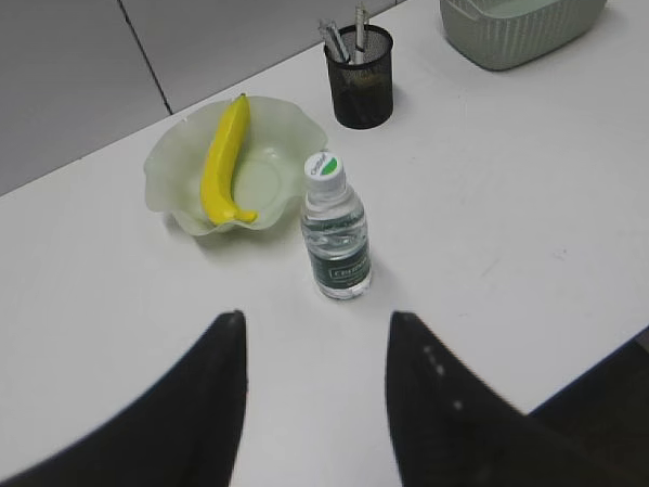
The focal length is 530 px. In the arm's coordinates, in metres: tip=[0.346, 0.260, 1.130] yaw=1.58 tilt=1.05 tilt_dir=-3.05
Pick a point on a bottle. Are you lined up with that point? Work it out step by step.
Bottle: at (335, 226)
Spot straight below the gripper: below the picture
Gap right in the picture ≈ -0.011 m
Gap up in the picture ≈ 0.215 m
Picture right, in the arm's axes = (cos(yaw), sin(yaw)) = (cos(1.58), sin(1.58)) = (-0.009, 1.000)
Picture up, in the arm's axes = (-sin(yaw), cos(yaw)) = (-1.000, -0.009)
Move = gap right × picture right + gap up × picture up = -0.011 × (-0.009, 1.000) + 0.215 × (-1.000, -0.009) = (-0.215, -0.013) m
Target = tip + move = (0.346, 0.260) + (-0.215, -0.013) = (0.131, 0.247) m
Length of the move = √((-0.215)² + (-0.013)²) = 0.215 m
Lined up (within 0.02 m)? 0.215 ≥ 0.02, so no
